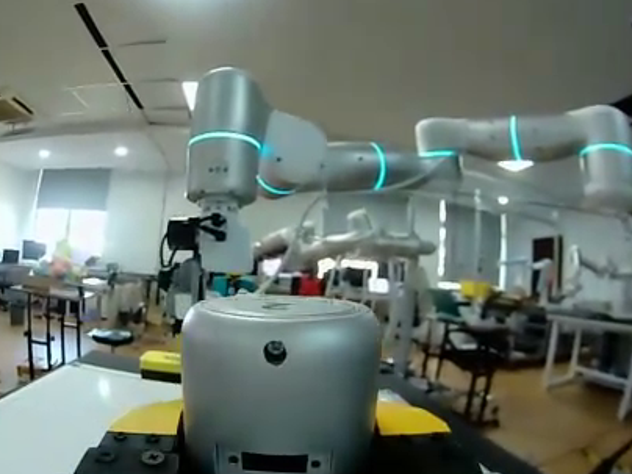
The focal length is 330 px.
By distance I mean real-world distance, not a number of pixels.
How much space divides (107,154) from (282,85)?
9.632 ft

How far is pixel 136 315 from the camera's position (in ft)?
9.72

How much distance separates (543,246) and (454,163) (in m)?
5.35

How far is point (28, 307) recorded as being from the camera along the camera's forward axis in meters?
1.46

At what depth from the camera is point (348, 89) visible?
2.86 meters

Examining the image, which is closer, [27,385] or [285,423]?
[285,423]

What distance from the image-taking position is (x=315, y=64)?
2.49 m

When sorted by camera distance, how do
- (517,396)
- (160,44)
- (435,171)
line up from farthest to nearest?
1. (517,396)
2. (160,44)
3. (435,171)

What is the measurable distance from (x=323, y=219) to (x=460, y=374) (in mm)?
2750

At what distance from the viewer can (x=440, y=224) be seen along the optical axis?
4.83 m

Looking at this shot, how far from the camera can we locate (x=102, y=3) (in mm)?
1457

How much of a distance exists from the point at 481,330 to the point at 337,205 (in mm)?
3109

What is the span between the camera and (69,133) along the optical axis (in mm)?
3159

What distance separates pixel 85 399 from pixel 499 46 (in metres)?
2.81

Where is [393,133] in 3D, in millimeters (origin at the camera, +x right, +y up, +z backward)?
(920, 1215, -3699)

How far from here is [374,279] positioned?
5.28 metres

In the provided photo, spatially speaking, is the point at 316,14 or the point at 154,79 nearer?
the point at 316,14

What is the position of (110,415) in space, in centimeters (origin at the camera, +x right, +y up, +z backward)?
(-25.6, -22.3, -31.3)

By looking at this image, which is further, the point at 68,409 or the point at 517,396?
the point at 517,396

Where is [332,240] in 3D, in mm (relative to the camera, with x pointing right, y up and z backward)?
(78, -15, -1559)

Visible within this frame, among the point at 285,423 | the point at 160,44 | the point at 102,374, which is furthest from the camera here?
the point at 160,44

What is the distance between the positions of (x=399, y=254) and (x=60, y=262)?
2142 mm

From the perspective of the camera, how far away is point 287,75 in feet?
8.77
